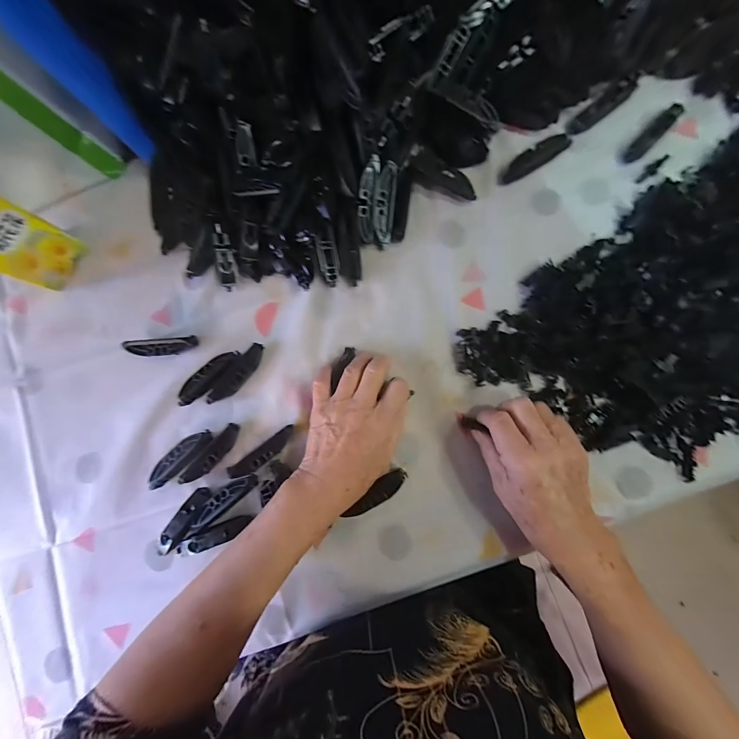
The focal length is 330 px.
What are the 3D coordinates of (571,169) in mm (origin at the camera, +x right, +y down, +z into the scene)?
(217, -216, 354)

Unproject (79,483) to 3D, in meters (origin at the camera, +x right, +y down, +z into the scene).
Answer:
(-0.316, 0.125, 0.358)

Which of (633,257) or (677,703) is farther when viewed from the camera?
(633,257)

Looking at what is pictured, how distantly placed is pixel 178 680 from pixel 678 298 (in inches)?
20.19

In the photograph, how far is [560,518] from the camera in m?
0.26

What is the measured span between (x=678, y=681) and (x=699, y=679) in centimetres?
1.9

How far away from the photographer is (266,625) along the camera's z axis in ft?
1.09

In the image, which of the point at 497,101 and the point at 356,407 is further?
the point at 497,101

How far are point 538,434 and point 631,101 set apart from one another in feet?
1.24

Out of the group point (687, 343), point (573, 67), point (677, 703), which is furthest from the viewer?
point (573, 67)

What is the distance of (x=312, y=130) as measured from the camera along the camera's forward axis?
1.018 feet

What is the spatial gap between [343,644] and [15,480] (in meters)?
0.39

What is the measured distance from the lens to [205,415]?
358mm

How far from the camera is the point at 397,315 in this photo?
14.00 inches

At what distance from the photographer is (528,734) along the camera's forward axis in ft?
0.73

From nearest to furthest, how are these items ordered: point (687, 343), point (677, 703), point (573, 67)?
point (677, 703) → point (687, 343) → point (573, 67)

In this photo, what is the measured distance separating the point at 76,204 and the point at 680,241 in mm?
641

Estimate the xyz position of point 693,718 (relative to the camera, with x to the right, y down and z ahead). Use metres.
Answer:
(0.236, 0.254, 0.239)

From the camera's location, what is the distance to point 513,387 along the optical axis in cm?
34.0

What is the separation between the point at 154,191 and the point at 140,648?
16.83 inches

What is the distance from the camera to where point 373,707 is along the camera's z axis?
23.4 cm

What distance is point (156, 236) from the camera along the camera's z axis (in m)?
0.38
